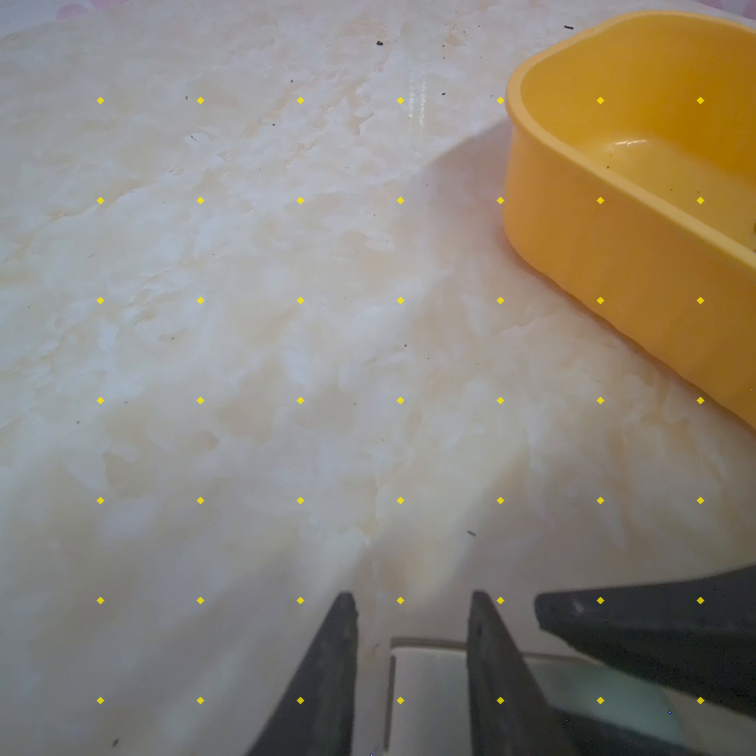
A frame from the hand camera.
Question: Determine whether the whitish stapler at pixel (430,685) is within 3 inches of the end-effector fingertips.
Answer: yes

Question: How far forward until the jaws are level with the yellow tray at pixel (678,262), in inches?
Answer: Counting only the direction the gripper points, the yellow tray at pixel (678,262) is ahead of the jaw tips by 3.4 inches.

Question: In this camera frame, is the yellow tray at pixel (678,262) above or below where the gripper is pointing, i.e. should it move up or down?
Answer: In the wrist camera frame, the gripper points at the yellow tray at pixel (678,262) by going up.

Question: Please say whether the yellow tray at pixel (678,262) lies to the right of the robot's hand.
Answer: yes

